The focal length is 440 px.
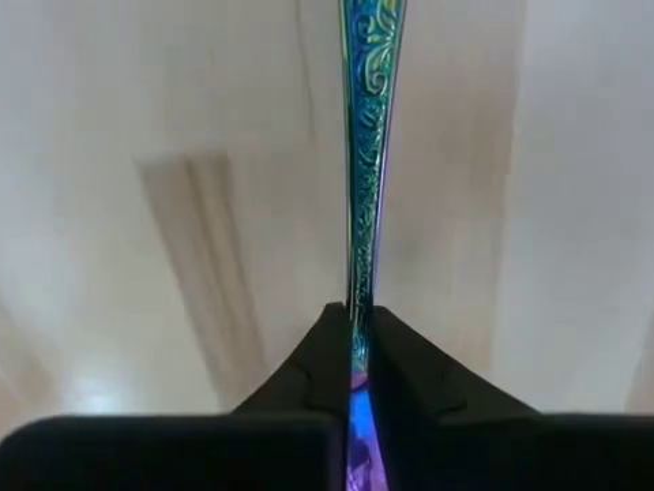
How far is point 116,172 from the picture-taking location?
0.103m

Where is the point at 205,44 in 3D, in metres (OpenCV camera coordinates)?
(-0.025, -0.041, 0.090)

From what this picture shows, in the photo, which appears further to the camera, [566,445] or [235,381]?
[235,381]

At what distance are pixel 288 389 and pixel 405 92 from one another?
0.214 feet

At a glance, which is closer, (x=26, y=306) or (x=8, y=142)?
(x=8, y=142)

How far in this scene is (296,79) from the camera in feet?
0.305

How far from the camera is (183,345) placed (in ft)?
0.421

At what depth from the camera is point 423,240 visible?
0.364ft

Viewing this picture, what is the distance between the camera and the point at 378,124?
0.273 ft

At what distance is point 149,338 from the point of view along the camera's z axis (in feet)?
0.418

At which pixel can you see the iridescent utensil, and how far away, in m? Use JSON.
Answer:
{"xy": [365, 123], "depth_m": 0.083}

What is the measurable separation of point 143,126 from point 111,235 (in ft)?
0.102

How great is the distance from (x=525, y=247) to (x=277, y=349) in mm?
73

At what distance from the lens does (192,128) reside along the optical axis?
9.8cm

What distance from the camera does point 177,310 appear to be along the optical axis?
122mm

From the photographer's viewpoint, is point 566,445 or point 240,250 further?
point 240,250

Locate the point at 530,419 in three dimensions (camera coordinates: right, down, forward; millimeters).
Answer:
(17, 15, 38)

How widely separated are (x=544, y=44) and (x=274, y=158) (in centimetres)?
6.1
